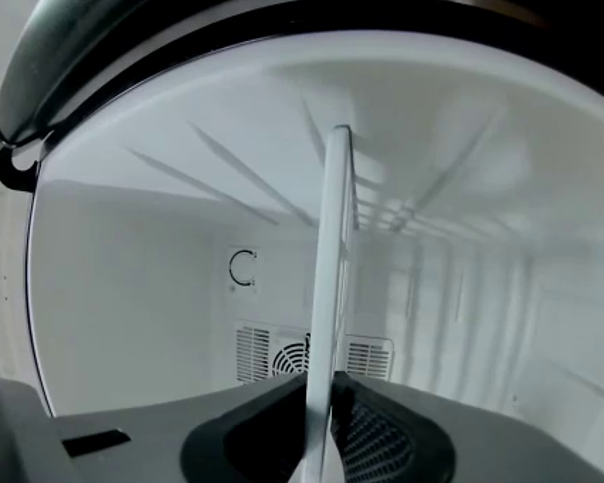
1. Work out how far the shelf at <332, 259> is from the camera's viewpoint.
[A] 8 centimetres
[B] 5 centimetres
[C] 13 centimetres
[D] 3 centimetres
A
2. Work out how far the spot at pixel <162, 378> is from the camera's viewpoint.
[A] 19 centimetres
[B] 13 centimetres
[C] 7 centimetres
[D] 9 centimetres
A
3. Work out how far the spot at pixel <254, 262> is from the camera's viewpoint.
[A] 189 centimetres
[B] 97 centimetres
[C] 50 centimetres
[D] 26 centimetres
D
4. Work out how far the spot at pixel <485, 363> is from the camera's viewpoint.
[A] 98 centimetres
[B] 18 centimetres
[C] 32 centimetres
[D] 56 centimetres
B
5. Work out how far the spot at pixel <417, 346> is from the camera's viewpoint.
[A] 13 centimetres
[B] 22 centimetres
B
